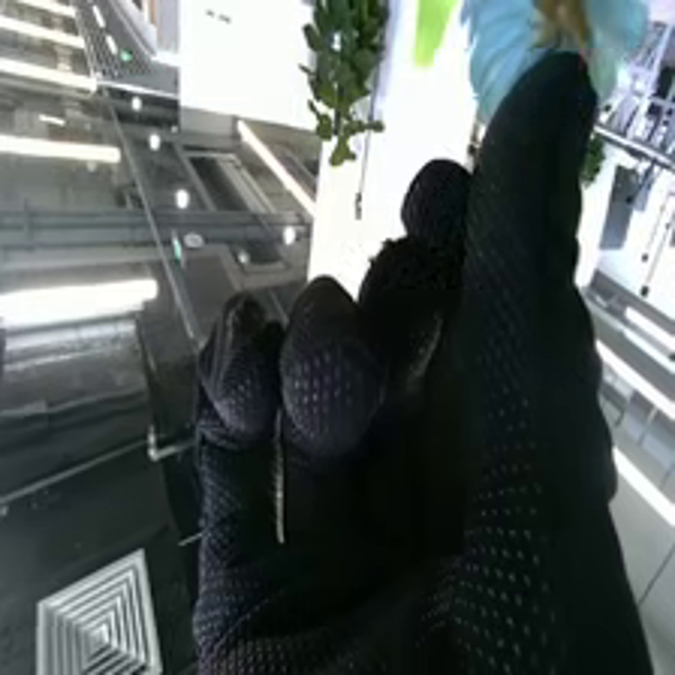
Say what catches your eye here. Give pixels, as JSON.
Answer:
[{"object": "light blue flower", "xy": [498, 58]}]

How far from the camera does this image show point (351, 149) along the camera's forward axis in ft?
7.999
